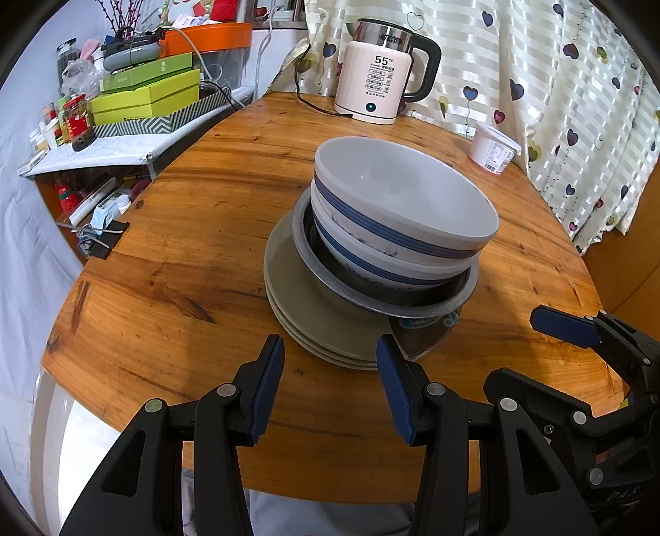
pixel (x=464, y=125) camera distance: 23.2 inches
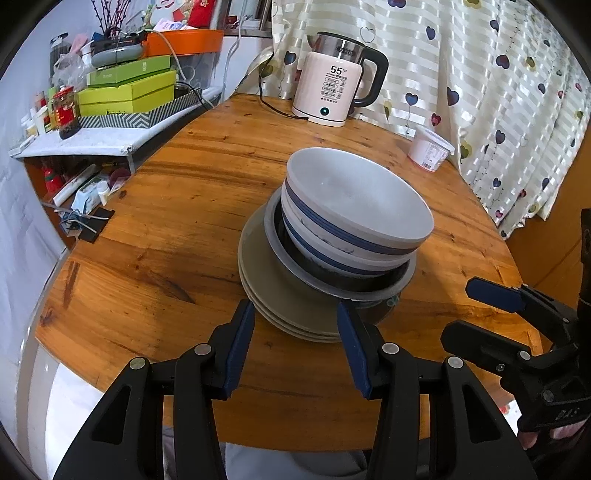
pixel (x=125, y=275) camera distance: 6.7 inches
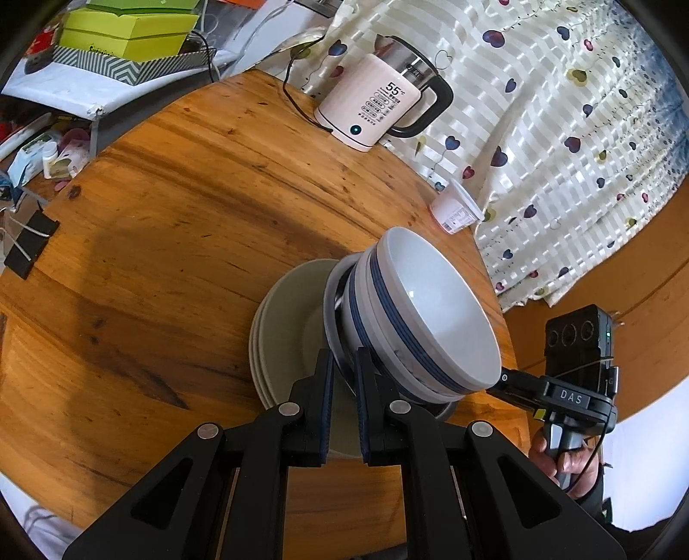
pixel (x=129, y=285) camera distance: 5.1 inches
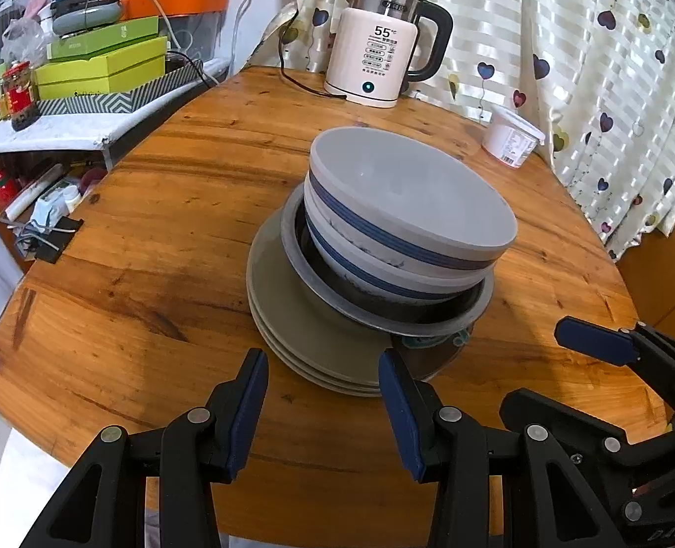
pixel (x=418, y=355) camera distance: 6.3 inches
